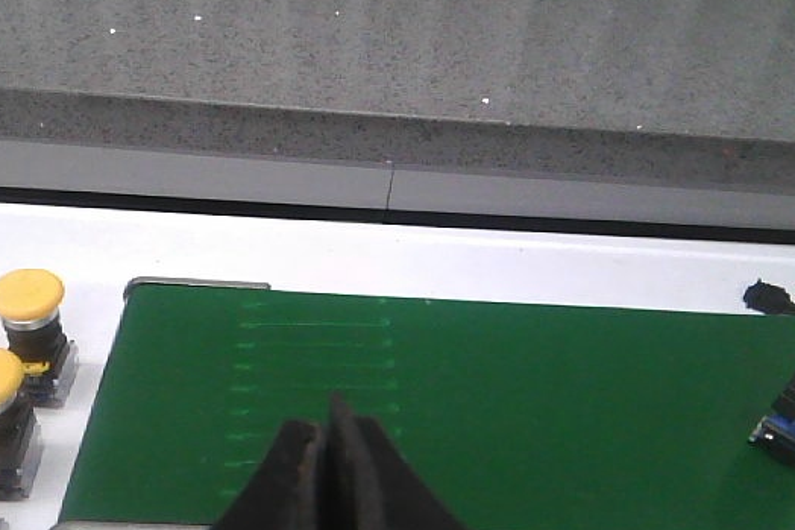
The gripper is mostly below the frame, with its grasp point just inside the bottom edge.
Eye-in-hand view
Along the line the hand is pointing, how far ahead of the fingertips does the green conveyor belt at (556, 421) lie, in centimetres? 21.7 centimetres or so.
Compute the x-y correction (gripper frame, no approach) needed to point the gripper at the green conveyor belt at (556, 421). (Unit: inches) It's 4.5 inches to the right and 4.3 inches down in the gripper's frame.
